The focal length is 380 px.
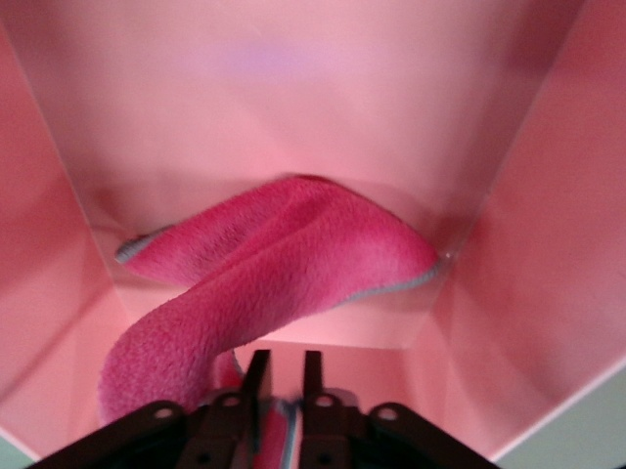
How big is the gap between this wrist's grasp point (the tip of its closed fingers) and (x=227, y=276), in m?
0.051

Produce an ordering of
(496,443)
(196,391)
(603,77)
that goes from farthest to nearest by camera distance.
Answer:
(496,443) > (196,391) > (603,77)

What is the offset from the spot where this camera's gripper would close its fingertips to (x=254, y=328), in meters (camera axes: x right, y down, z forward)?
(-0.016, -0.019, 0.004)

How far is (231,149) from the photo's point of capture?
0.180 metres

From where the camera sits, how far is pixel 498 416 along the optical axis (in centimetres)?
17.6

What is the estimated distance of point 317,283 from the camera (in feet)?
0.592

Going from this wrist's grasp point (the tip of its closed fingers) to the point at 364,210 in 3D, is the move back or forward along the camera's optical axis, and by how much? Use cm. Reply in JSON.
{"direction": "forward", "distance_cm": 2.6}

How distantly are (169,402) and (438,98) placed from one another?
153 mm

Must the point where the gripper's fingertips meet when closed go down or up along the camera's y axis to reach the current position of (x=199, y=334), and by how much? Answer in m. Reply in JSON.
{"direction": "up", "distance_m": 0.020}

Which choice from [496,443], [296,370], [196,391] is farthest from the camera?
[296,370]

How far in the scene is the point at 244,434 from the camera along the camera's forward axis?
103 mm

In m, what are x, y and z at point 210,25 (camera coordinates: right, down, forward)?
(-0.040, -0.080, 0.143)

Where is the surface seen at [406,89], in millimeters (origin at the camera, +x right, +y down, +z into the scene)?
(38, -61, 158)

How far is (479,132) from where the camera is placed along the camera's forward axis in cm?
17.0

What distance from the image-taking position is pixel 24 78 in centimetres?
15.8

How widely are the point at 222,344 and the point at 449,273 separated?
0.144 meters

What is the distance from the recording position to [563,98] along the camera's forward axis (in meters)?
0.145

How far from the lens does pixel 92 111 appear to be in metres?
0.168

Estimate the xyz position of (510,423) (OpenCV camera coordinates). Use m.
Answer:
(0.086, 0.083, 0.167)

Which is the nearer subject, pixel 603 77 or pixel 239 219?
pixel 603 77

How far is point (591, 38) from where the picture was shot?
0.132m

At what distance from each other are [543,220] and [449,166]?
50 millimetres

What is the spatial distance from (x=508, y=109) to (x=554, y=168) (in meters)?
0.033

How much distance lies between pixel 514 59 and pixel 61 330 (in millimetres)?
258

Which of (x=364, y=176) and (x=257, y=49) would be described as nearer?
(x=257, y=49)

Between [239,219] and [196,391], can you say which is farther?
[239,219]

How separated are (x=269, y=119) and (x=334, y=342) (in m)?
0.190
